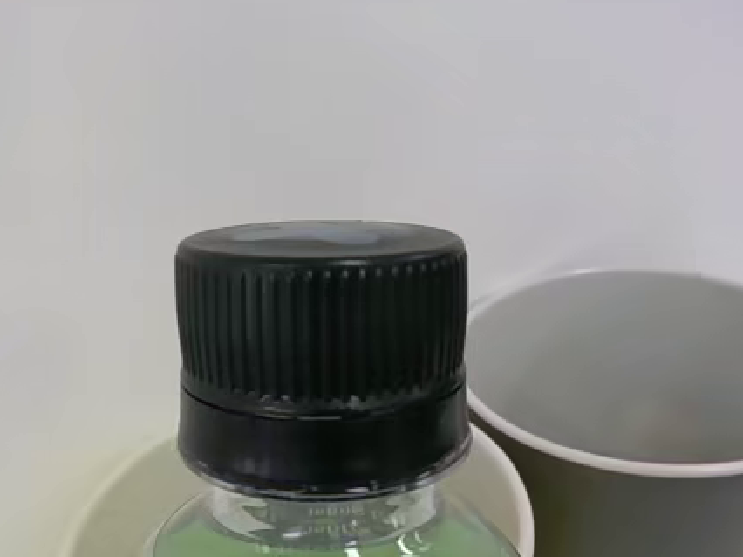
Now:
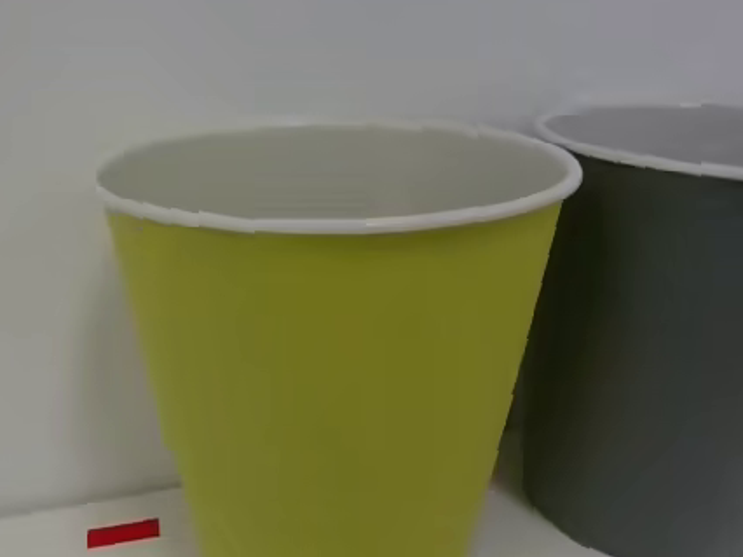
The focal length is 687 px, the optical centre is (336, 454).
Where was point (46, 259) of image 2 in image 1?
out of view
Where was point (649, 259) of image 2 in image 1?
[585, 518]
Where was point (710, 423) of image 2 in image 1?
out of view
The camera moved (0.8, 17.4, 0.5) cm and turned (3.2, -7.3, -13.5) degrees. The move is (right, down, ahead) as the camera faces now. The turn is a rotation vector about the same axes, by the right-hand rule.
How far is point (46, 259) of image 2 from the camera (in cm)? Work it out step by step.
In image 1: out of view, so can't triangulate
Depth ~ 37.3 cm
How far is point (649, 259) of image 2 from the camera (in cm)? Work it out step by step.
In image 1: (585, 518)
Lens distortion: small
Corrected for the turn = (585, 518) rotated by (-3.2, 7.3, 13.5) degrees = (663, 632)
Disparity in y = 632 - 259 = 373 px
Pixels from centre = 632 - 454 = 178 px
Depth = (focal length * move down - pixels from centre * move ahead) / disparity = (687 * 17.4 - 178 * 0.5) / 373 = (11953.8 - 89) / 373 = 11864.8 / 373 = 31.8 cm
